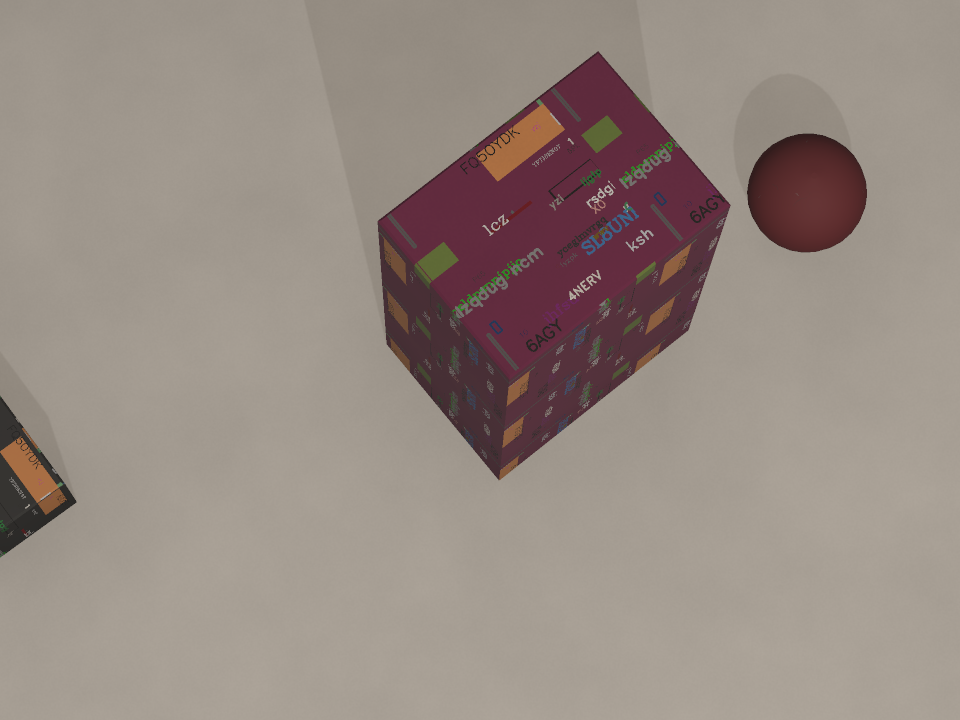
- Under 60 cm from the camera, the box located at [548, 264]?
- nope
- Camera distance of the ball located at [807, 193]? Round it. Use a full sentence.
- The estimated depth of the ball located at [807, 193] from the camera is 104 cm.
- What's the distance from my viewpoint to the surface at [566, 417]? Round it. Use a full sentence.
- The range from the camera to the surface at [566, 417] is 104 cm.
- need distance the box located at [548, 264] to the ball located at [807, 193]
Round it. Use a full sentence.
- Measured point to point, the box located at [548, 264] and the ball located at [807, 193] are 16 cm apart.
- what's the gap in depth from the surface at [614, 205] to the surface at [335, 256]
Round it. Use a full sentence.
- The difference in camera distance, the surface at [335, 256] minus the surface at [614, 205], is 16 cm.
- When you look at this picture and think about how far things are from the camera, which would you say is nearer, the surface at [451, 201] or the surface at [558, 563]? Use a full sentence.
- Of the surface at [451, 201] and the surface at [558, 563], the one in front from the camera's view is the surface at [451, 201].
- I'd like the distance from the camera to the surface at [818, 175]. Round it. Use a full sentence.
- The surface at [818, 175] is at a depth of 104 cm.
